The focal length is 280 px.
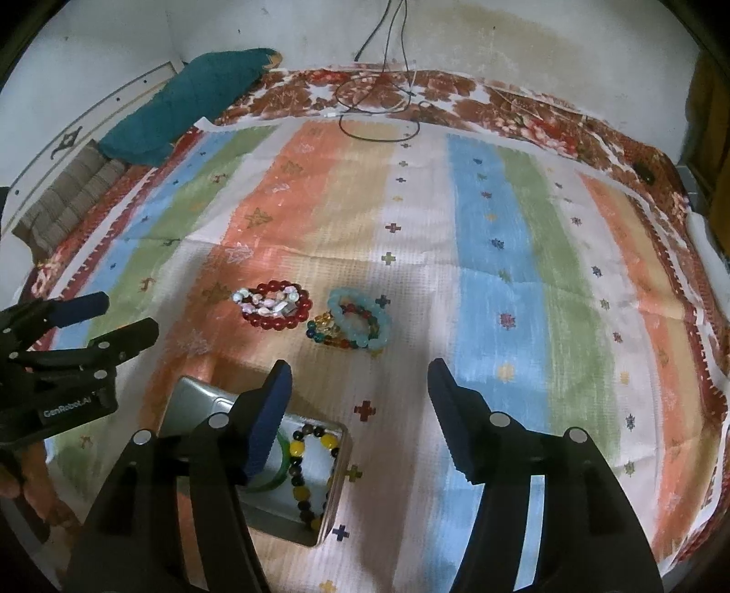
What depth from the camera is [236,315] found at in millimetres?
282

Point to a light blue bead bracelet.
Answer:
(361, 317)

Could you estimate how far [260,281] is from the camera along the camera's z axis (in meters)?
0.308

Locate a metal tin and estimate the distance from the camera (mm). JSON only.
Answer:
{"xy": [192, 399], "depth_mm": 192}

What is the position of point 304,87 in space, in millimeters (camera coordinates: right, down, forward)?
(-175, -623, 645)

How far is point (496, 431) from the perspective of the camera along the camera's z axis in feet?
0.238

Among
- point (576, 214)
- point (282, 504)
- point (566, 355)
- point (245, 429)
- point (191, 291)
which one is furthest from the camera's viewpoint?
point (576, 214)

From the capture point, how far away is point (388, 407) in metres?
0.234

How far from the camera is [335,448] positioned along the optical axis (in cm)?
20.9

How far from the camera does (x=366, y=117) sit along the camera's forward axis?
548 millimetres

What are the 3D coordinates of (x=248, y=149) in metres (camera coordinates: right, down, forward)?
(-0.237, -0.308, 0.486)

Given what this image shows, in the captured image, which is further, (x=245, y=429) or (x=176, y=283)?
(x=176, y=283)

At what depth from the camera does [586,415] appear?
0.690ft

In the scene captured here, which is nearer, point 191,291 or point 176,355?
point 176,355

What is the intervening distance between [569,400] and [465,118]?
650mm

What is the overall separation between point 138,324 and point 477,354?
0.279 m

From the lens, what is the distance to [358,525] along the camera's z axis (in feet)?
0.568

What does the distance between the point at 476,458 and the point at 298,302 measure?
9.95 inches

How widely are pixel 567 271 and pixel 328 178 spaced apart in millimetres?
385
